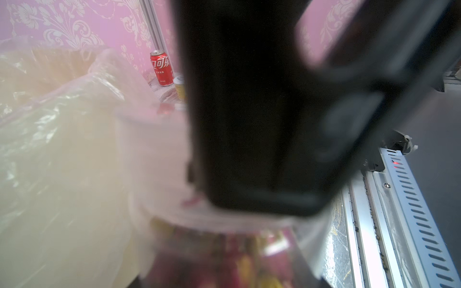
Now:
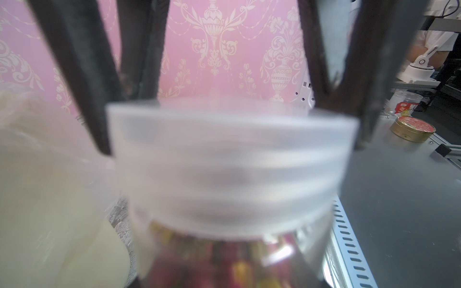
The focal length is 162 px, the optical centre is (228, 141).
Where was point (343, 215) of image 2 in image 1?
[425, 212]
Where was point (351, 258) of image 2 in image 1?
[433, 264]
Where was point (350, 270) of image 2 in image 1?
[432, 277]
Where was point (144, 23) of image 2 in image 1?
moved
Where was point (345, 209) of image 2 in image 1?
[429, 205]
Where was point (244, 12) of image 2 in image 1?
out of view
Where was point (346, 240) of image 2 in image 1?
[427, 242]
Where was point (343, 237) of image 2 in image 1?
[423, 238]
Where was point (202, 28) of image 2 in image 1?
out of view
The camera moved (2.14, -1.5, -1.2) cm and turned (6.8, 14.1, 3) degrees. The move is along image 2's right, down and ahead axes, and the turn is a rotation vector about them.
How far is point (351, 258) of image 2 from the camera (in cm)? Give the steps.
In image 1: (433, 264)
Lens distortion: small, but non-square pixels can throw off triangulation
Depth ≈ 28.9 cm
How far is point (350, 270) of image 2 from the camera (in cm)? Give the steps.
In image 1: (432, 277)
Lens distortion: small, but non-square pixels can throw off triangulation
Depth ≈ 27.7 cm
